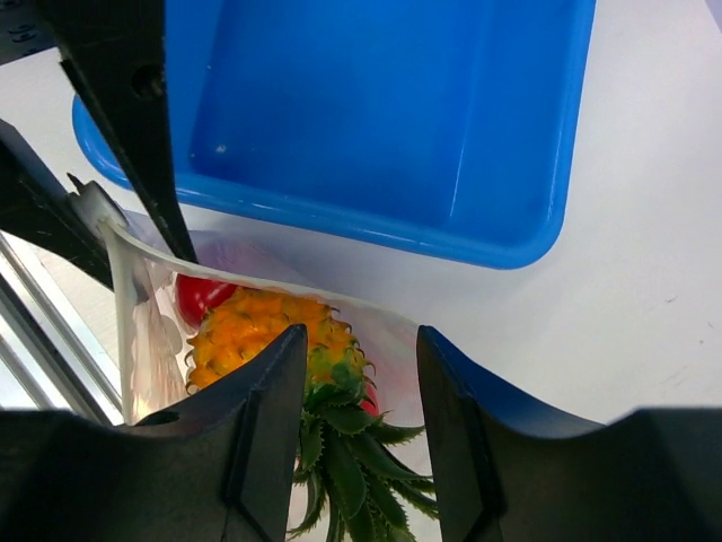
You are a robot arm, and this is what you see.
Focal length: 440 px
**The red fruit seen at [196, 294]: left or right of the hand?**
I'd say left.

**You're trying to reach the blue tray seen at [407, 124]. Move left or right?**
Right!

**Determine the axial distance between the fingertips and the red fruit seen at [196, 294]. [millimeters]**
86 mm along the approach axis.

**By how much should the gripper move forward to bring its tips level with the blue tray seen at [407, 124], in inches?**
11 in.

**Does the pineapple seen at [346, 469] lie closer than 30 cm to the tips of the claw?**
yes

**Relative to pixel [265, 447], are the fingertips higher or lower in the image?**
In the image, the fingertips appear higher than pixel [265, 447].

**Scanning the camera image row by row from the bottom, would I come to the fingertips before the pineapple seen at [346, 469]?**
No.

